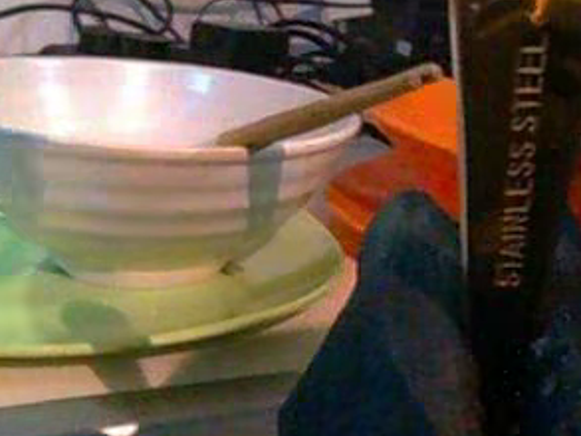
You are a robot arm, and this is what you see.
### How far does the camera sit from the handle at (552, 2)?
[A] 55 millimetres
[B] 34 millimetres
[A]

### From the camera, how far is the white bowl at (117, 169)?
[A] 47 millimetres
[B] 81 millimetres
[C] 141 millimetres
[D] 245 millimetres
[D]

### Which object, point (167, 179) or point (387, 181), has more distance to the camera?
[A] point (387, 181)
[B] point (167, 179)
[A]

### Does the camera see point (147, 207) at a greater distance than point (411, 203)?
[A] Yes
[B] No
[A]

### Determine the distance from the white bowl at (117, 169) to the handle at (552, 2).
[A] 201 millimetres
[B] 344 millimetres
[C] 586 millimetres
[D] 118 millimetres
[A]

### Of point (280, 304) and point (201, 74), which lies nearer to the camera?
[A] point (201, 74)
[B] point (280, 304)
[B]

